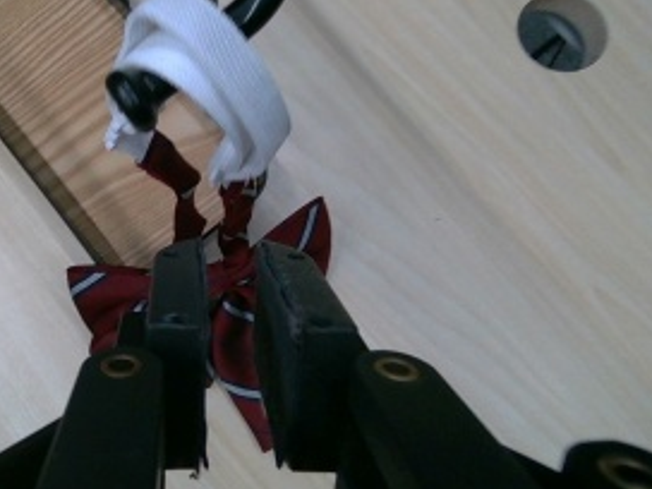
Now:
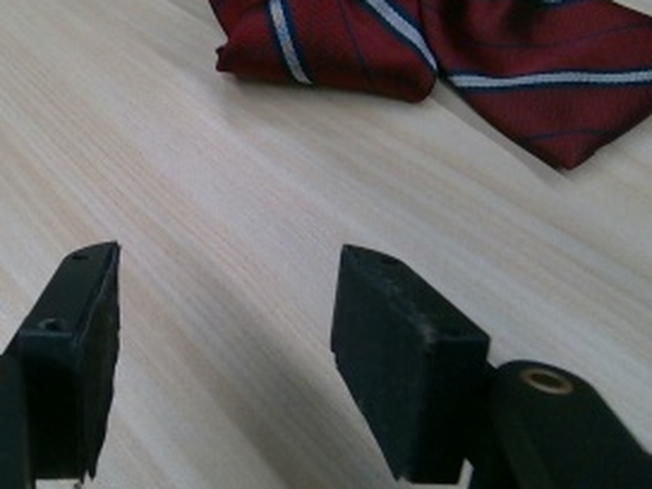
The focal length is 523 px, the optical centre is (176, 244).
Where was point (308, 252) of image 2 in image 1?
hidden
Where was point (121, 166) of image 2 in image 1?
[27, 390]
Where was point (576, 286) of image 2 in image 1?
out of view
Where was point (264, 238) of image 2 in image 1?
hidden
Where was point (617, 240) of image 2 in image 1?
[275, 488]
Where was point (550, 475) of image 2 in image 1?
on the gripper
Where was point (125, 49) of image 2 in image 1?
[37, 297]
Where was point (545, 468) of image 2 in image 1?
on the gripper
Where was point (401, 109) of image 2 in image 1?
hidden
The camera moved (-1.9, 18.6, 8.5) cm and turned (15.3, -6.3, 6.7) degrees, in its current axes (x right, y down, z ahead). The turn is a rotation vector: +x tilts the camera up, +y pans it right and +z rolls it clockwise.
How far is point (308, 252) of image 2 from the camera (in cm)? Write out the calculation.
Same point in image 1: hidden, so can't triangulate
Depth ~ 15.0 cm
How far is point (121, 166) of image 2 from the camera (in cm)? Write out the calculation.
Same point in image 1: (27, 390)
Lens distortion: small
With the camera's turn undone = (27, 390) rotated by (-15.3, 6.3, -6.7) degrees = (102, 566)
Disparity in y = 566 - 166 = 400 px
Pixels from centre = 566 - 244 = 322 px
Depth = (focal length * move down - pixels from centre * move ahead) / disparity = (523 * 18.6 - 322 * 8.5) / 400 = (9727.8 - 2737) / 400 = 6990.8 / 400 = 17.5 cm
